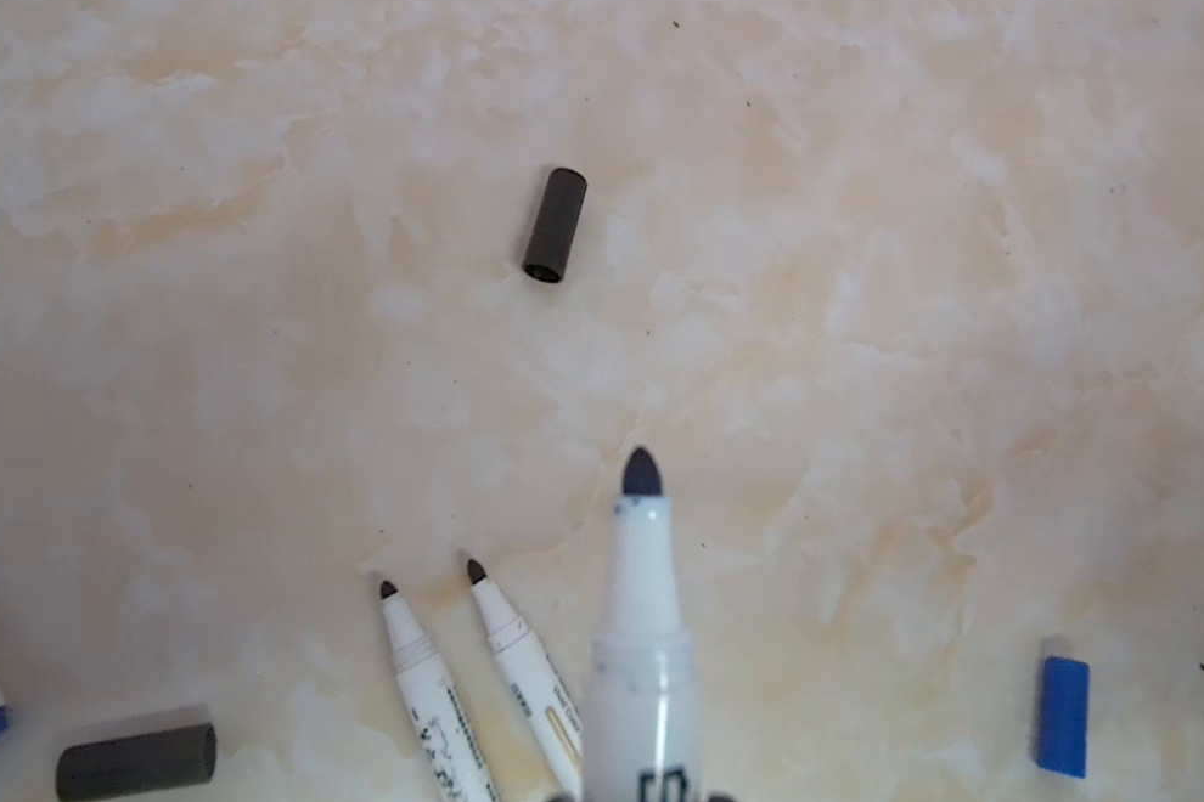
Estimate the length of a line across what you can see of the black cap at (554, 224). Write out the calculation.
Real size ~ 3.7 cm
Edge pixels: (539, 281), (570, 168)
Apparent size = sqrt((570 - 539)**2 + (281 - 168)**2) = 117 px
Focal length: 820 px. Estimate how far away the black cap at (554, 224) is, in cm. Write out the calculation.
Depth = focal length * real size / apparent size = 820 * 3.7 / 117 = 25.9 cm
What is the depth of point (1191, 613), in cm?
29.9
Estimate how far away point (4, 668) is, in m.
0.21
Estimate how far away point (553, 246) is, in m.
0.27
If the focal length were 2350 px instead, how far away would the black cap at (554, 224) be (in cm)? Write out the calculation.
Depth = focal length * real size / apparent size = 2350 * 3.7 / 117 = 74.3 cm
